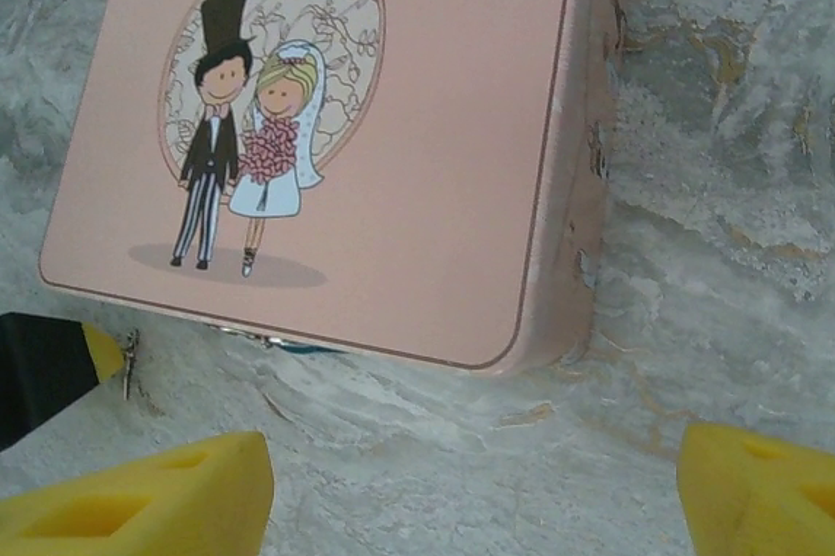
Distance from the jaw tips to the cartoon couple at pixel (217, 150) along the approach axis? ~15.2 cm
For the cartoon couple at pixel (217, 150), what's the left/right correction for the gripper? 10.1 cm left
